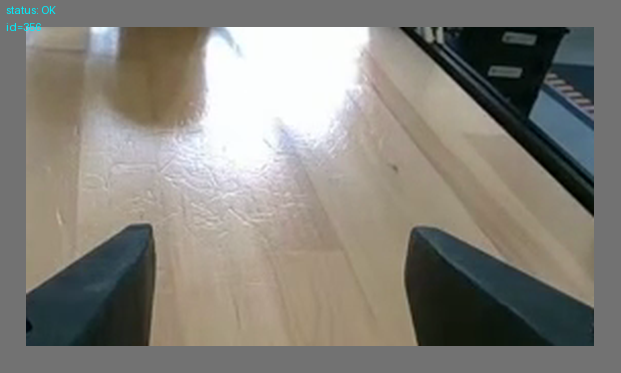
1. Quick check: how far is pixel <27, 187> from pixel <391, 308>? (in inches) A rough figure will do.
approximately 8 inches
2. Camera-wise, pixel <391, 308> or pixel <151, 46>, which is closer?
pixel <391, 308>
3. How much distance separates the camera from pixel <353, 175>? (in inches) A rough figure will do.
approximately 17 inches
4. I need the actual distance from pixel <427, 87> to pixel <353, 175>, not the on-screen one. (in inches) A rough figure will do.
approximately 8 inches
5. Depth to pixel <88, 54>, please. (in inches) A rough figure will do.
approximately 20 inches
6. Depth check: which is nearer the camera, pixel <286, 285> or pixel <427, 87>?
pixel <286, 285>
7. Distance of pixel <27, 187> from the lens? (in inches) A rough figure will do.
approximately 14 inches
